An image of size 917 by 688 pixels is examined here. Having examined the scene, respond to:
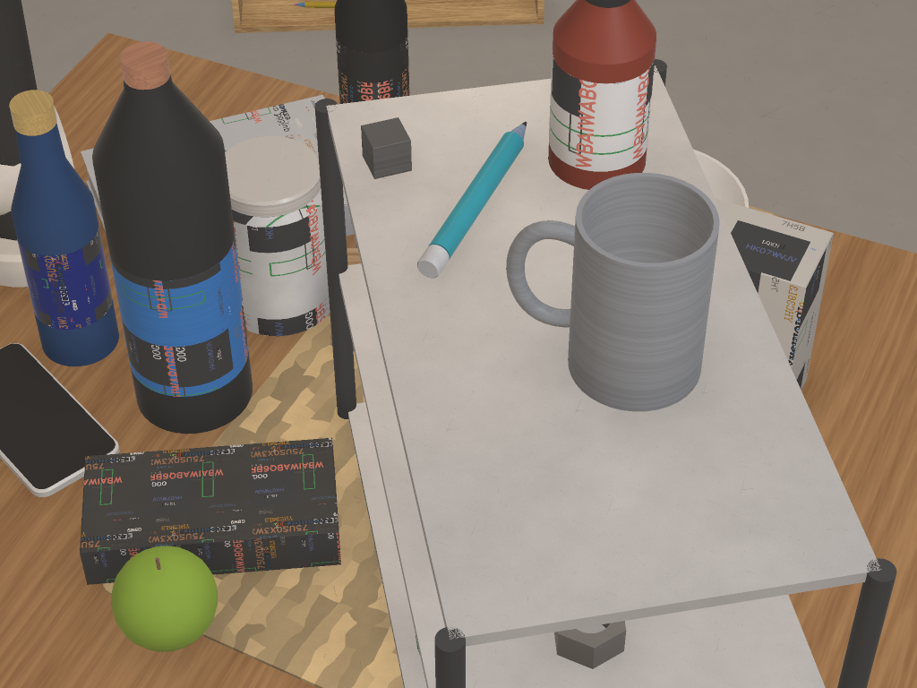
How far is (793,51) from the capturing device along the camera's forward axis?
3.265 metres

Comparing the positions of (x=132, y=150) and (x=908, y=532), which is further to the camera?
(x=908, y=532)

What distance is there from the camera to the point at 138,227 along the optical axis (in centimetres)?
123.3

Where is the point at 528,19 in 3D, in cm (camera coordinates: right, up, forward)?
(12.6, 58.2, 331.8)

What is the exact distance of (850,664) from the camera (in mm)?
967

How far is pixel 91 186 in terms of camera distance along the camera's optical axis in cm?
157.0

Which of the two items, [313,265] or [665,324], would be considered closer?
[665,324]

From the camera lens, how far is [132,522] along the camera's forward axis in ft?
4.155

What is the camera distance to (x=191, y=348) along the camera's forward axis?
1.313 metres

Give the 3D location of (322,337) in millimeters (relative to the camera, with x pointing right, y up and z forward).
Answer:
(-106, 5, 1446)

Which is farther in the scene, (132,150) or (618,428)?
(132,150)

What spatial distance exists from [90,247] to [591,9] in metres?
0.477

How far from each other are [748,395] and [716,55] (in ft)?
7.660

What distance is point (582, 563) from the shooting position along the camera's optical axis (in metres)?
0.923

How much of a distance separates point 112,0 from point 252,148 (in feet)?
6.906

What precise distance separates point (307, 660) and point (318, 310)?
1.036 feet

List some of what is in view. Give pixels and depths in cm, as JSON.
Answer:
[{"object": "cube", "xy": [386, 148], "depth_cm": 112.0}, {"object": "bottle", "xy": [173, 250], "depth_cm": 124.6}]

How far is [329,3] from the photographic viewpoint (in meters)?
3.338
